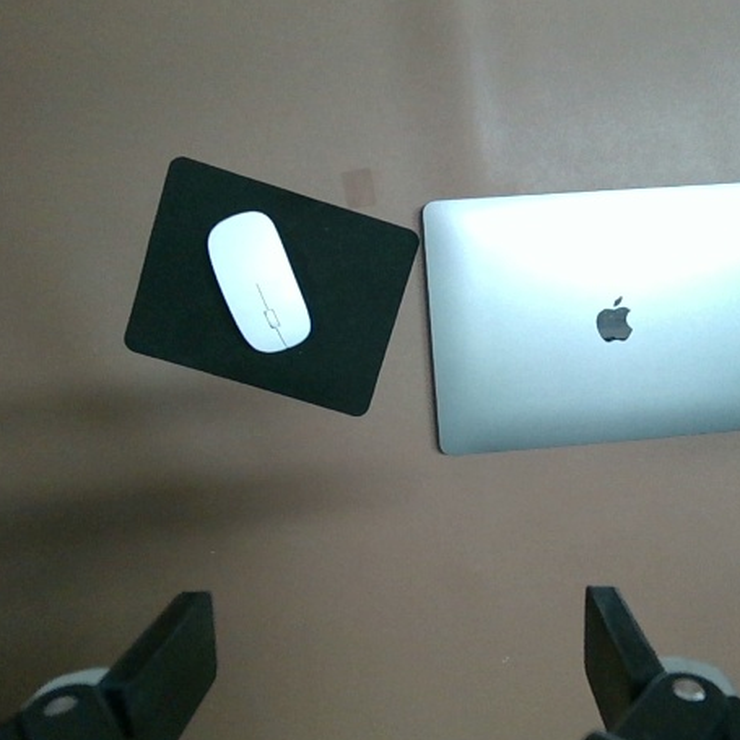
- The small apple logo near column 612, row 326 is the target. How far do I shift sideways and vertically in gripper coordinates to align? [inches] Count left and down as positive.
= [-6.0, -2.5]
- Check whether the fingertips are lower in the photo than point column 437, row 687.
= no
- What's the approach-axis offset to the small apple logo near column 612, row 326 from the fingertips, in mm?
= 370
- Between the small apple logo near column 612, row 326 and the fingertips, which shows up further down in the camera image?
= the fingertips
